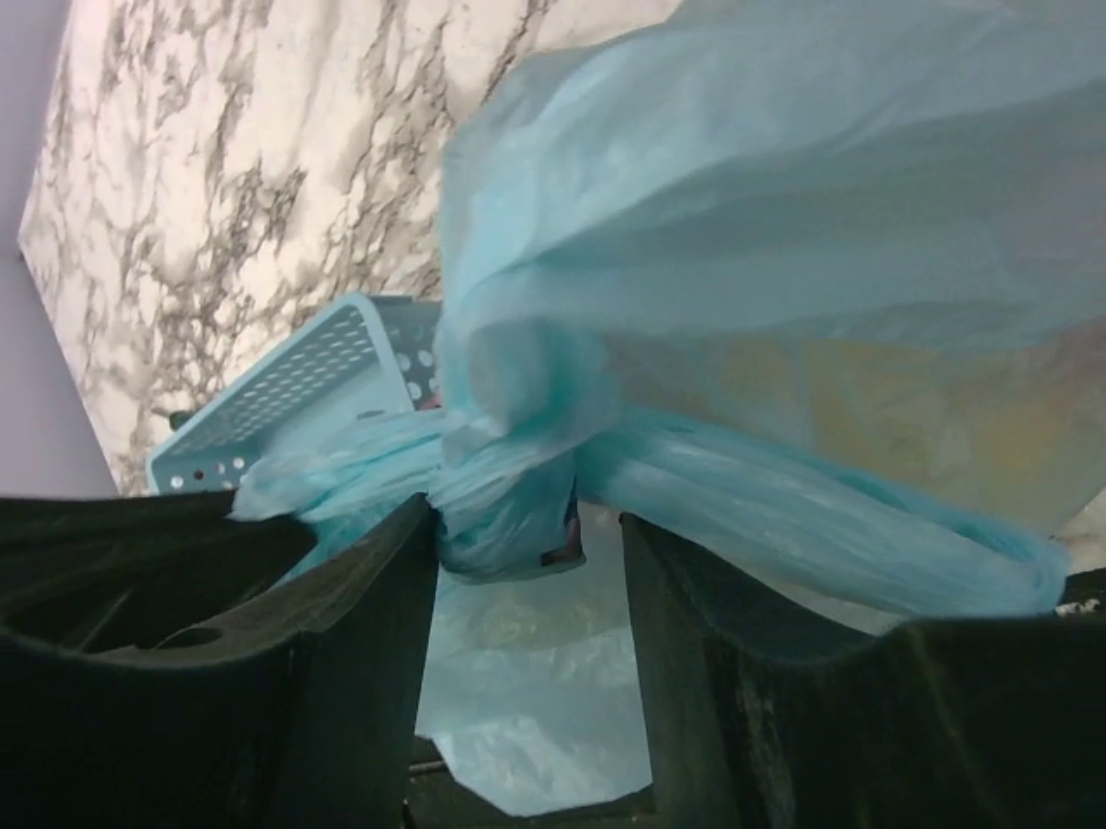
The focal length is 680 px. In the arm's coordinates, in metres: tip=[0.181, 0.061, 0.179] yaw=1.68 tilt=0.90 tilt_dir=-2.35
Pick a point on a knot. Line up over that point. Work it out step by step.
Knot: pixel (505, 493)
Spot straight below the gripper: (529, 507)
Error right in the picture: about 0.009 m, after correcting for the viewing angle (in raw pixels, the point is left of the landing spot)
Error up in the picture: about 0.010 m
Picture right, in the arm's axes = (cos(yaw), sin(yaw)) = (cos(1.68), sin(1.68)) = (-0.109, 0.994)
Picture up, in the arm's axes = (-sin(yaw), cos(yaw)) = (-0.994, -0.109)
Move = error right * picture right + error up * picture up = 0.009 * (-0.109, 0.994) + 0.010 * (-0.994, -0.109) = (-0.011, 0.008) m
Target = tip + move = (0.181, 0.061) + (-0.011, 0.008) = (0.170, 0.069) m
Distance to move = sqrt((-0.011)^2 + 0.008^2) = 0.014 m
Lined up already (within 0.02 m)? 0.014 < 0.02, so yes
